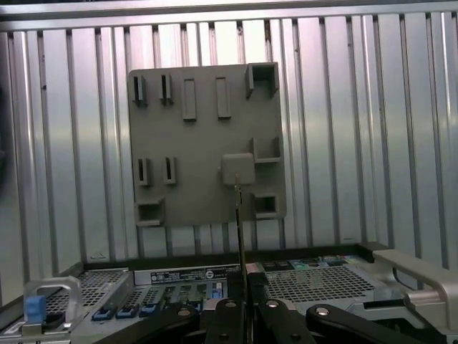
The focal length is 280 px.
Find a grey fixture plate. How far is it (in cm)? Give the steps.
Pixel: (195, 116)
Edge pixels: (202, 68), (211, 223)
Size in pixels = sqrt((211 - 202)^2 + (223 - 68)^2) = 155 px
True size: about 21.4 cm
Depth = focal length * true size / size in pixels = 280 * 21.4 / 155 = 38.7 cm
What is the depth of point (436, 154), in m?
0.41
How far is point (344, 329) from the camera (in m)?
0.10
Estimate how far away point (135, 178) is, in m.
0.37
